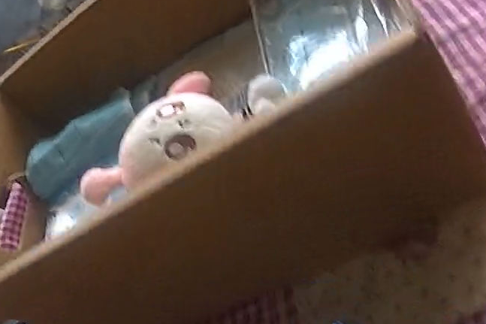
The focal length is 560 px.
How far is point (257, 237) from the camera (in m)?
0.285
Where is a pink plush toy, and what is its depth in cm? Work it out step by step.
Location: (186, 121)
Endpoints: (82, 196), (212, 98)
Size in pixels = sqrt((212 - 82)^2 + (196 - 98)^2) = 163 px
True size ≈ 11.3 cm
Distance = focal length * true size / size in pixels = 560 * 11.3 / 163 = 38.8 cm
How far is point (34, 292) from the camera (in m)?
0.327
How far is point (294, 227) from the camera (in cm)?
28.0
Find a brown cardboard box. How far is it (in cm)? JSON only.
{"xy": [362, 158], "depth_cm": 24.4}
